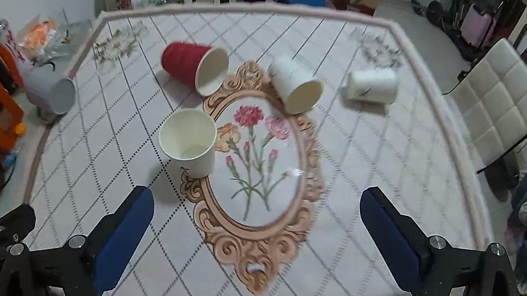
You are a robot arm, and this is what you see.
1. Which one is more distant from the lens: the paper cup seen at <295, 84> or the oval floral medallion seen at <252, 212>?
The paper cup, it's more distant.
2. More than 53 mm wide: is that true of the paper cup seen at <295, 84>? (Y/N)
Y
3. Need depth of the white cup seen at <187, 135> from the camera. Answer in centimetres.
Its depth is about 32.9 cm.
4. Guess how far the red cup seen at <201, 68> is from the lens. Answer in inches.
Approximately 16.0 in.
